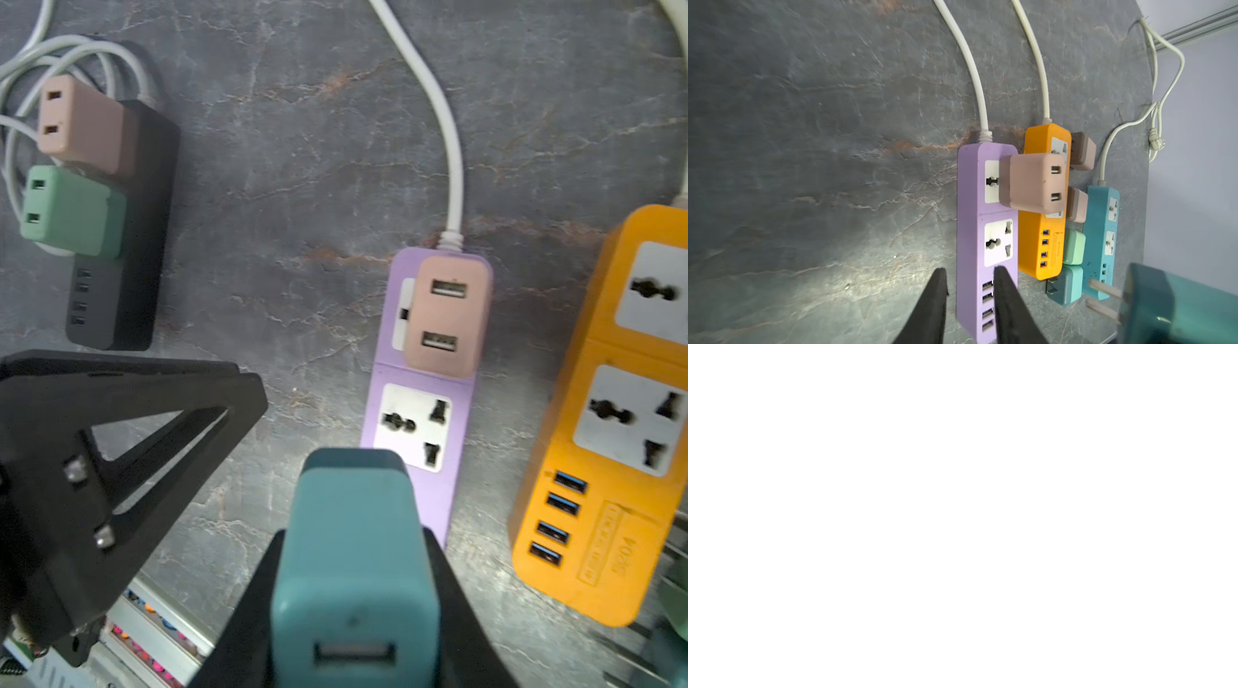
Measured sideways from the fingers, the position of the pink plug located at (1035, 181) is 0.050 metres to the right.
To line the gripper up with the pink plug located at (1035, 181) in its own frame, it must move 0.019 metres up.
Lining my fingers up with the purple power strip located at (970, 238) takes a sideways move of 0.005 metres to the right.
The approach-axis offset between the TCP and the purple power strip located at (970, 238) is 0.061 metres.
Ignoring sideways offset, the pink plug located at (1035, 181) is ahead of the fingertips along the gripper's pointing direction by 0.057 metres.
